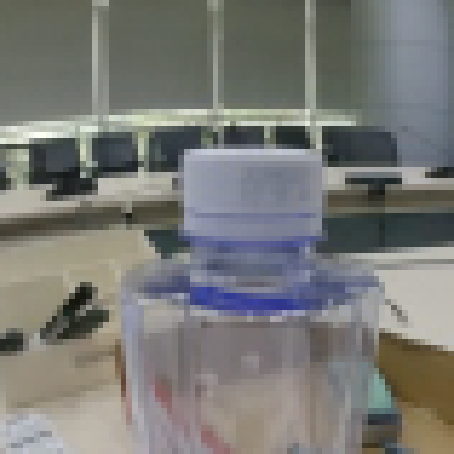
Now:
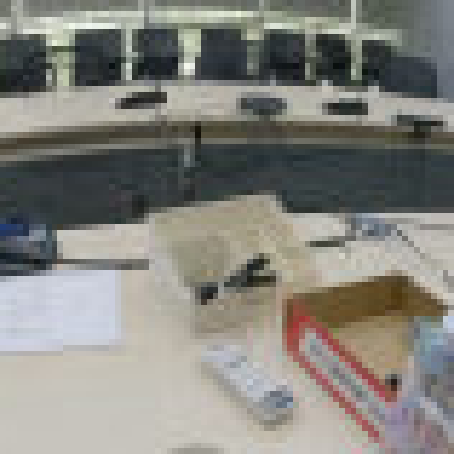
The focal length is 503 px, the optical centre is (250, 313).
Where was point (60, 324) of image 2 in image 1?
out of view
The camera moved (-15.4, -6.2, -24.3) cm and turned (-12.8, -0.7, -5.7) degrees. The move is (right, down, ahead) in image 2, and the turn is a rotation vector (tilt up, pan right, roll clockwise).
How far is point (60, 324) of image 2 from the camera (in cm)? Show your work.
In image 1: out of view, so can't triangulate
Estimated depth ≈ 68.9 cm
